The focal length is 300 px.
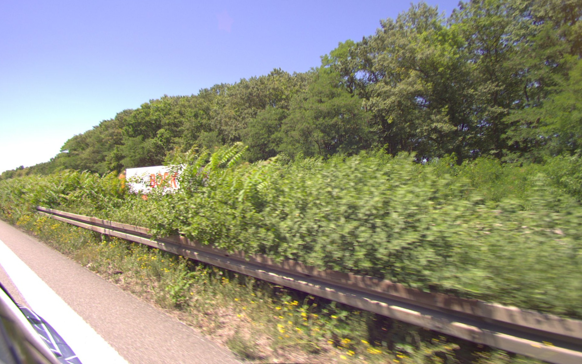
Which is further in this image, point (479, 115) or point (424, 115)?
point (479, 115)

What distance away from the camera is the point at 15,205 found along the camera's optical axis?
13.8 metres

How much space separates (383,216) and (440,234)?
1.65 ft

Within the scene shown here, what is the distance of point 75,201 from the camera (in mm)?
9961

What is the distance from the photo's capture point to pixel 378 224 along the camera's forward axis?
8.95ft

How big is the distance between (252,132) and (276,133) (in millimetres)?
3440

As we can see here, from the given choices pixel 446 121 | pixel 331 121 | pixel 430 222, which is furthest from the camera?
pixel 331 121

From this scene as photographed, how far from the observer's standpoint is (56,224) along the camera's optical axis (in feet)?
30.1

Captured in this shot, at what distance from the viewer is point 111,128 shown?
262ft

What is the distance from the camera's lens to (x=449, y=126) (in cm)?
3115

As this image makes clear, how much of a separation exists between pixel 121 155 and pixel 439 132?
70661 millimetres

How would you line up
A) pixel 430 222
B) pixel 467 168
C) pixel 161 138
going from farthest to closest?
1. pixel 161 138
2. pixel 467 168
3. pixel 430 222

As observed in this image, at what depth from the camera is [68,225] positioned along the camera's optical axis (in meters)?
9.49

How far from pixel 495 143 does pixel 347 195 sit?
1592 inches

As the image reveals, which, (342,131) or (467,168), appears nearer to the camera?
(467,168)

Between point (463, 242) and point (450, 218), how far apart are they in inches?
9.4

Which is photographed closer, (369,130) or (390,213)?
(390,213)

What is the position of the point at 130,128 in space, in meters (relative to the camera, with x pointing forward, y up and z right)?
(75.12, 12.69, -38.78)

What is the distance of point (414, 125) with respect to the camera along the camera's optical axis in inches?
1418

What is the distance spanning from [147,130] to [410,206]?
80.3 metres

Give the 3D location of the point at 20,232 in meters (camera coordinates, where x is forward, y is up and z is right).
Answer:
(10.02, -1.65, -8.83)

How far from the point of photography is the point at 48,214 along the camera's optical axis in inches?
404

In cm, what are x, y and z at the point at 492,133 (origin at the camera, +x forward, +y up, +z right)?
(3749, 576, 2551)
